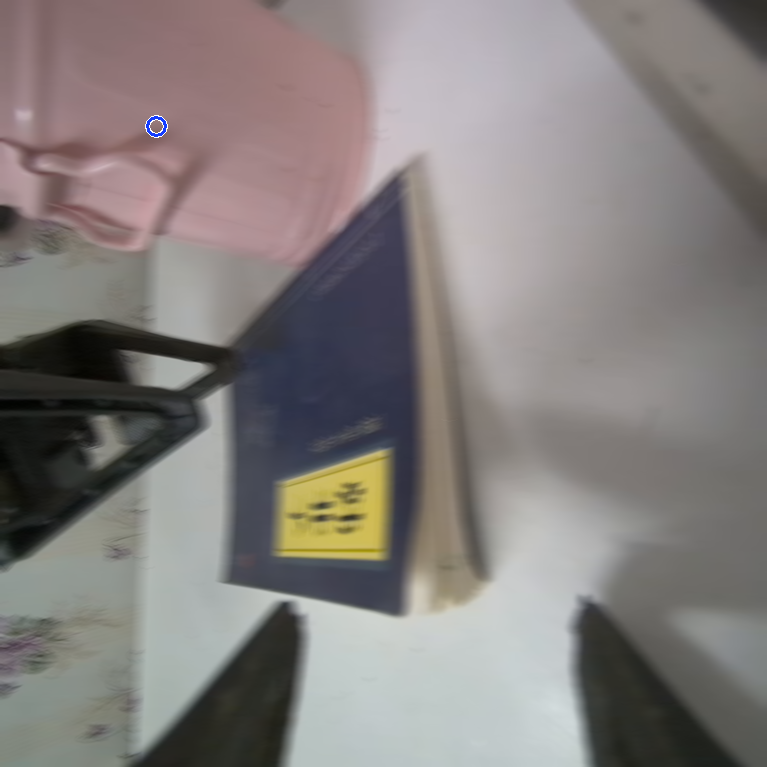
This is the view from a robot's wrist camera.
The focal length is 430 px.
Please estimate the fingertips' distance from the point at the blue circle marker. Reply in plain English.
The fingertips are 158 millimetres from the point at the blue circle marker.
